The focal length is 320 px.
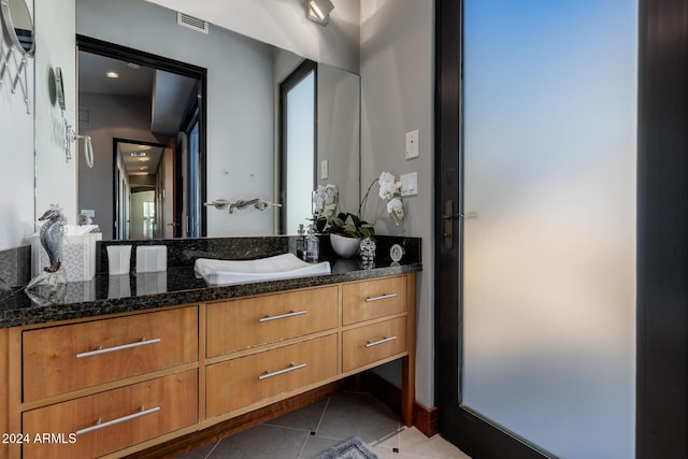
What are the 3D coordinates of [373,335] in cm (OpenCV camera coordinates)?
(13, 48, 144)

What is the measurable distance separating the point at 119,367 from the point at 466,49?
174 centimetres

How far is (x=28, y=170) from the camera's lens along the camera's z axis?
41.4 inches

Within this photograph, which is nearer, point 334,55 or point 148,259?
point 148,259

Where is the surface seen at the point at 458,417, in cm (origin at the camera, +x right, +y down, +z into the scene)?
(52, 86, 144)

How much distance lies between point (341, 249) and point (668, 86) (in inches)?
55.0

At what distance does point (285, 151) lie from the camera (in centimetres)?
181

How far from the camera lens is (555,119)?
1114 mm

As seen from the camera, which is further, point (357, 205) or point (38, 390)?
point (357, 205)

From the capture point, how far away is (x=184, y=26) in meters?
1.48

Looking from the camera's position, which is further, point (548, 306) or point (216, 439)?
point (216, 439)

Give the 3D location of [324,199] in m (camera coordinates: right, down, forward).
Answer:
(-0.12, -0.19, 1.95)

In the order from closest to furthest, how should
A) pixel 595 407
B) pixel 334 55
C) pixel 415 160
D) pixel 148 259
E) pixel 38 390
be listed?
1. pixel 38 390
2. pixel 595 407
3. pixel 148 259
4. pixel 415 160
5. pixel 334 55

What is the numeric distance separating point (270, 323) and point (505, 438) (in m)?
1.04

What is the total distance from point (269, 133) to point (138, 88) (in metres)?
0.62

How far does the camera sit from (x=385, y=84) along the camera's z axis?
5.89 ft

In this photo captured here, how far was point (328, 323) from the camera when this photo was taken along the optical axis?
128 centimetres

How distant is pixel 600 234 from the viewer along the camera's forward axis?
1009 millimetres

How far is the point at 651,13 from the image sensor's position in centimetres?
88

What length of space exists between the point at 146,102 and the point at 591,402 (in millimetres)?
2075

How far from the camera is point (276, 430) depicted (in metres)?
1.59

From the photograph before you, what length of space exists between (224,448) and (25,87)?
1.60 m

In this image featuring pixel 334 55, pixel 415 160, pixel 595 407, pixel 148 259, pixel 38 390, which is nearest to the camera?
pixel 38 390
